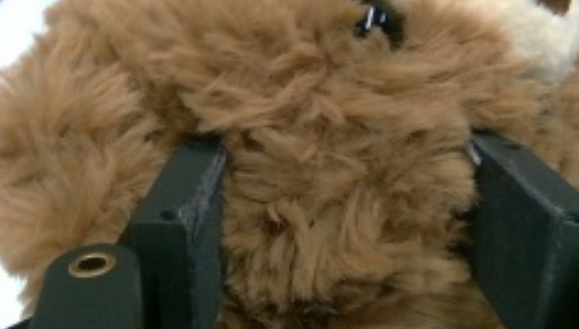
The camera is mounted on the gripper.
* **range to the surface at (276,219):** 88 mm
* **the surface at (430,308) distance from viewpoint:** 90 mm
* **distance to the surface at (239,305) minus distance to the surface at (185,229):** 24 mm
